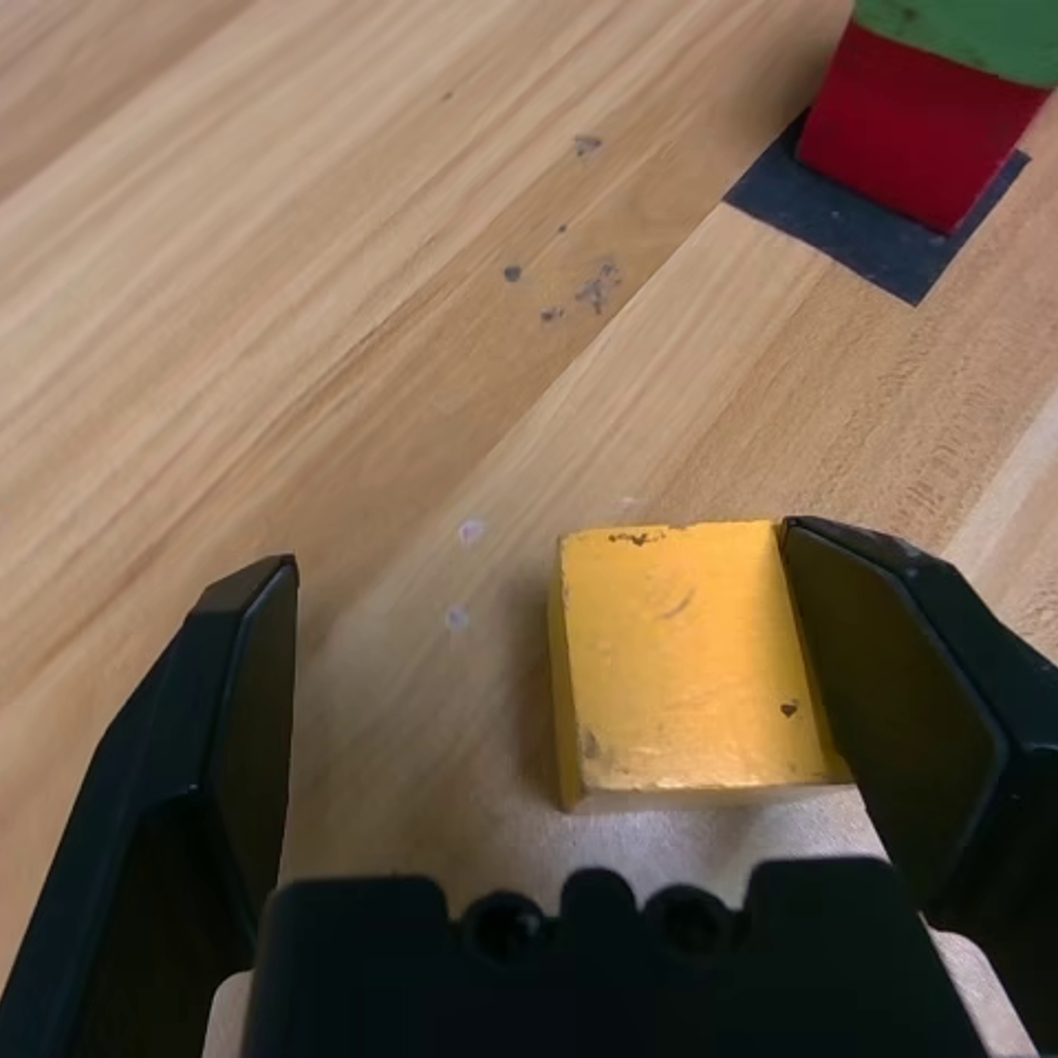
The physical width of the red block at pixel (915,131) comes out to 4cm.
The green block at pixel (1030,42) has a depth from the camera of 15cm.
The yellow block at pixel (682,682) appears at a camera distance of 12cm.
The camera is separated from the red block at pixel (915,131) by 18cm.
